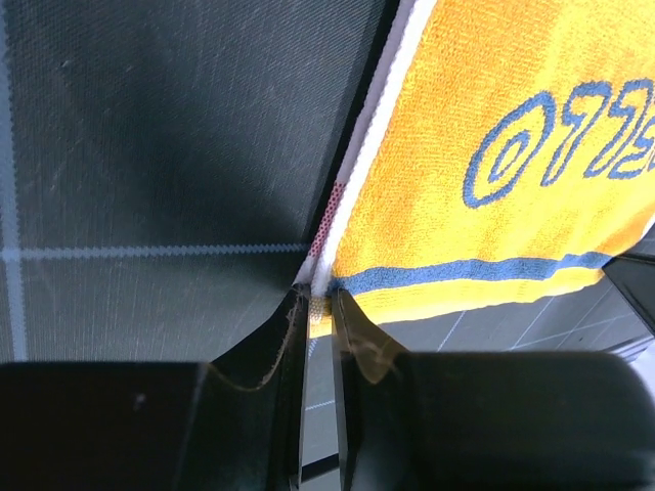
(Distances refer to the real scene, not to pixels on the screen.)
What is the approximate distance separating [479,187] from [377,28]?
0.078 m

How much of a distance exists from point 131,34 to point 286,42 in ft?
0.110

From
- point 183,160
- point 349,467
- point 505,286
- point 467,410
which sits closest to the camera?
point 467,410

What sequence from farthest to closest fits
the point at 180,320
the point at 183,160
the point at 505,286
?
the point at 505,286 → the point at 180,320 → the point at 183,160

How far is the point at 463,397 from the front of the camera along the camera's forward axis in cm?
3.3

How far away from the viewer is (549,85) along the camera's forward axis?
13.8 centimetres

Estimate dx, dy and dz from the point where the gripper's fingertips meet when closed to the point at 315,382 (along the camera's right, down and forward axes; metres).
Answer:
(-0.003, 0.048, 0.050)

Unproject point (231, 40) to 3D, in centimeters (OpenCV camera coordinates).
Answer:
(-2.1, -4.6, 8.8)

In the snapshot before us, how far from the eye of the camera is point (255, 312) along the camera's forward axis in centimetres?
14.6

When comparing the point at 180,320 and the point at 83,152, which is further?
the point at 180,320

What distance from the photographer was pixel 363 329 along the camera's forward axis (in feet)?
0.332

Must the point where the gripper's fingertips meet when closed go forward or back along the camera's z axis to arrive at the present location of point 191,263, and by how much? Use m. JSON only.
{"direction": "back", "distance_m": 0.030}

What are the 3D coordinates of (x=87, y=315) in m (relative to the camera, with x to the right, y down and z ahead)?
(-0.068, 0.019, 0.113)

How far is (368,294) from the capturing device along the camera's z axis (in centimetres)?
16.4

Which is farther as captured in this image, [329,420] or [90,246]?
[329,420]

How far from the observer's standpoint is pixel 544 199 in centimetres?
18.4

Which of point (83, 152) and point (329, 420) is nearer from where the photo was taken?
point (83, 152)

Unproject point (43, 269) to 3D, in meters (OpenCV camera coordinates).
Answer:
(-0.071, 0.005, 0.099)

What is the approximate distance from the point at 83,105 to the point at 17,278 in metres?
0.047

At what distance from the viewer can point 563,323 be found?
13.78 inches

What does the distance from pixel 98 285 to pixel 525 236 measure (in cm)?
18.4

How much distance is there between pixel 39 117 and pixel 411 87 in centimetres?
9.0

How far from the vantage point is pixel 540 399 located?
0.107ft

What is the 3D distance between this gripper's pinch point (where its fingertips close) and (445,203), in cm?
5.9

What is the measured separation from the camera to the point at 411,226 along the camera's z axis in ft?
0.499

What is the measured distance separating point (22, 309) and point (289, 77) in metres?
0.090

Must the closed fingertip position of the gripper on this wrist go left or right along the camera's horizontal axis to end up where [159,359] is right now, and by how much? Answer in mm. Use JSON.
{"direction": "left", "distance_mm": 55}
